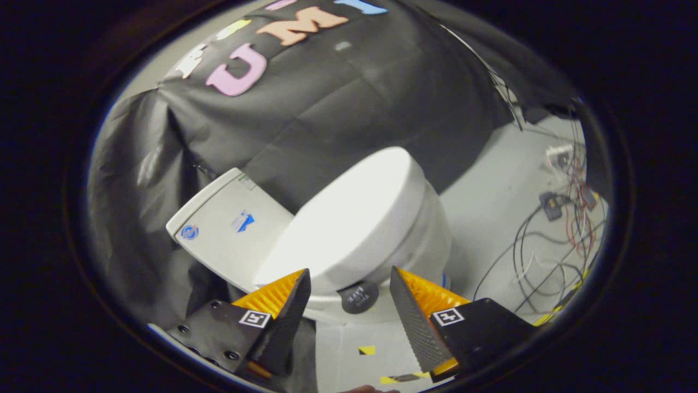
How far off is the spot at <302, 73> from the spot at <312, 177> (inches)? 19 in
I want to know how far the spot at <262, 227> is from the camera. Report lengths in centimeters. 45 cm
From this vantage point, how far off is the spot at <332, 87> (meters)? 0.51 m
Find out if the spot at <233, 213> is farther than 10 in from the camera yep
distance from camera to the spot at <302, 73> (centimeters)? 48 cm
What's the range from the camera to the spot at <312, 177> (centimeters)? 69 cm
